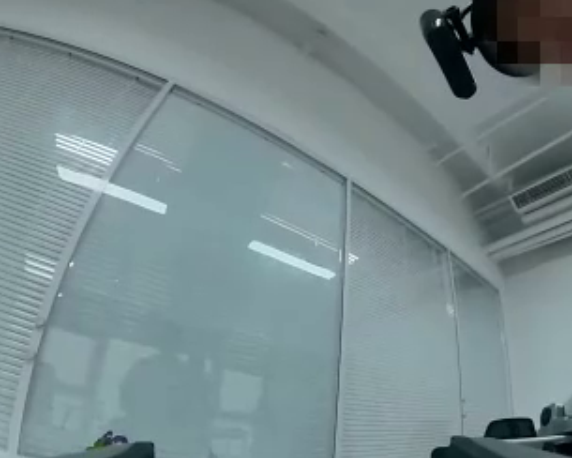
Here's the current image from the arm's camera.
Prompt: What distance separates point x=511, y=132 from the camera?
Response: about 219 cm

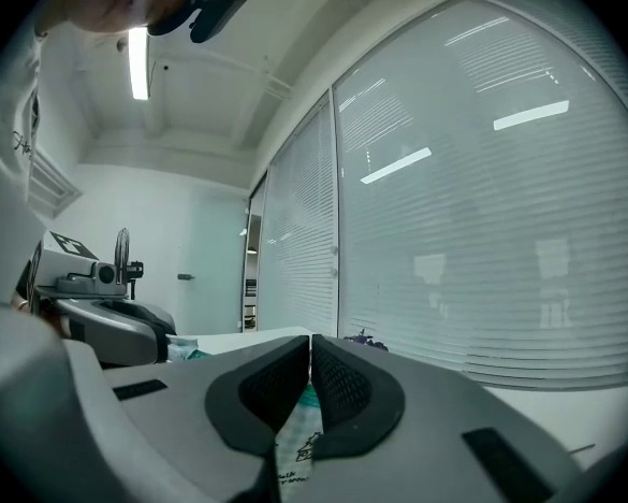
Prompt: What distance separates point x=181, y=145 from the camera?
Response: about 189 cm

